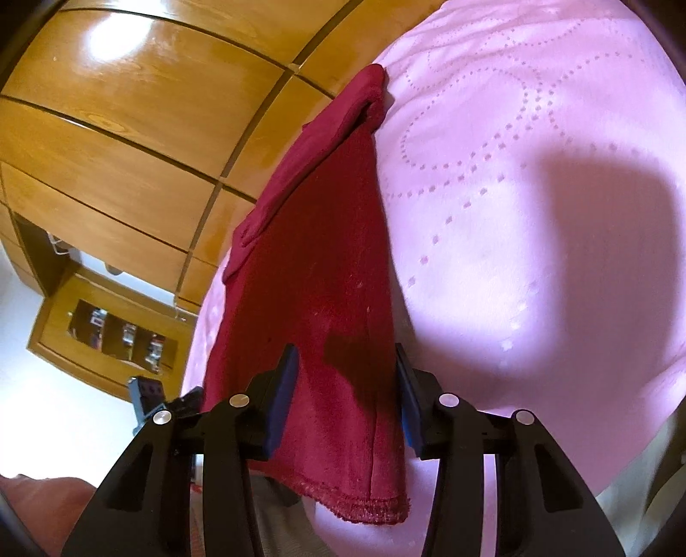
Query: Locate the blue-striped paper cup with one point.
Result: not in the image
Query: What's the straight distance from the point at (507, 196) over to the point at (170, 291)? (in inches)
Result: 52.0 in
